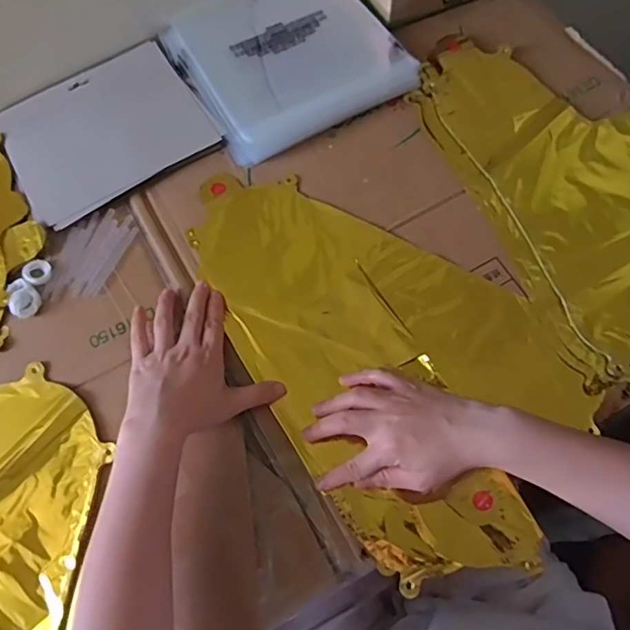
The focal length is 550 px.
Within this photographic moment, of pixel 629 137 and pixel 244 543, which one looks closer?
pixel 244 543

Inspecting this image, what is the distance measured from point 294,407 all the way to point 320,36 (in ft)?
1.37

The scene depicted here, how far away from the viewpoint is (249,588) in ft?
1.41

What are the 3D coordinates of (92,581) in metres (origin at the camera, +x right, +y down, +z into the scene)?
(-0.144, 0.172, 0.348)

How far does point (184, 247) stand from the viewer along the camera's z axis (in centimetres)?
54.1

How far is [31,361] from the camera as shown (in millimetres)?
495

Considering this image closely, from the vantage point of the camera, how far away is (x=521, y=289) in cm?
51.3

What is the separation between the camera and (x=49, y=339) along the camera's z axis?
505 mm

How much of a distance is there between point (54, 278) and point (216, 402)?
216mm

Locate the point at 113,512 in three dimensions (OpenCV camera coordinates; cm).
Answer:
(-13.6, 13.4, 36.7)

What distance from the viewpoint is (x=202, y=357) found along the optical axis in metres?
0.46

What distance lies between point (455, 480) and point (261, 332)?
0.21 meters

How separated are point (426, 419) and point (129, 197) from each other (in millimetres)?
368

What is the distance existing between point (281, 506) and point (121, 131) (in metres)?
0.42

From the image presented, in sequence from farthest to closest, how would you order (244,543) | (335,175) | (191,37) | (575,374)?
1. (191,37)
2. (335,175)
3. (575,374)
4. (244,543)

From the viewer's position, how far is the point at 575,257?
523 mm

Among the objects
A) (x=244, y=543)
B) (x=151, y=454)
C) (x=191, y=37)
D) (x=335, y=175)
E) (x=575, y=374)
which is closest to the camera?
(x=151, y=454)

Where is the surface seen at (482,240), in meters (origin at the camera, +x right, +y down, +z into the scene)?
(0.161, -0.071, 0.535)

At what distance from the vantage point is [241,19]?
2.117 feet

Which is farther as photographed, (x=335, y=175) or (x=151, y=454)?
(x=335, y=175)

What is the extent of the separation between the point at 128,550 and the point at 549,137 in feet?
1.76

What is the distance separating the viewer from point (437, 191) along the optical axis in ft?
1.81
